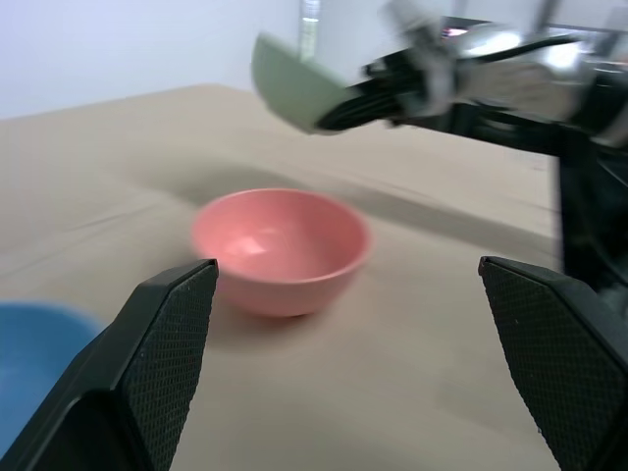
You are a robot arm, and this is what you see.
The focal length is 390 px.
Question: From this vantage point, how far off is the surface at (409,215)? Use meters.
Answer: around 0.442 m

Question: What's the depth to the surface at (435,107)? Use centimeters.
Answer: around 33.3 cm

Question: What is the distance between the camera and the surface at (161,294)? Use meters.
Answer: around 0.074 m

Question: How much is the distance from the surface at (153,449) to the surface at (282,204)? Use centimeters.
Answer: around 28.1 cm

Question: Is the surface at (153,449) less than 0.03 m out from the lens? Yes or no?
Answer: no

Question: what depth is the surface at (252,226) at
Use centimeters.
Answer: around 33.0 cm

